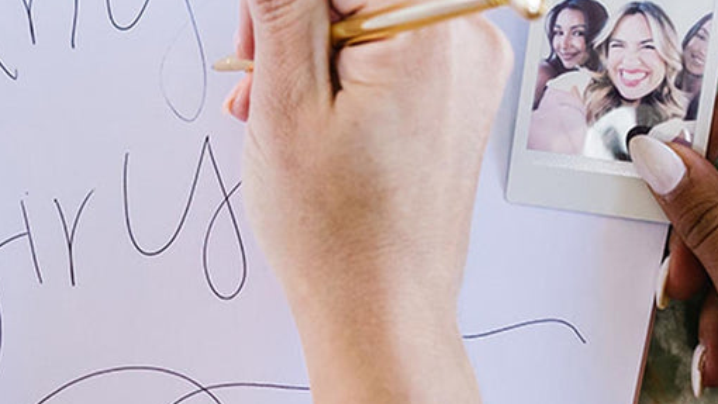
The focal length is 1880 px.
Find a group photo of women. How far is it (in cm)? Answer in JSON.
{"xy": [617, 76], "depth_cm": 53.9}
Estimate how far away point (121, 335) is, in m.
0.524
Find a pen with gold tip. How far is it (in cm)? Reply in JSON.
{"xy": [437, 9], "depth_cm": 43.5}
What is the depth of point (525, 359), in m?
0.528
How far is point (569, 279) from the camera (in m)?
0.532
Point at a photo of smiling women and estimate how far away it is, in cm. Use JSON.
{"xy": [618, 54], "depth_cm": 53.9}
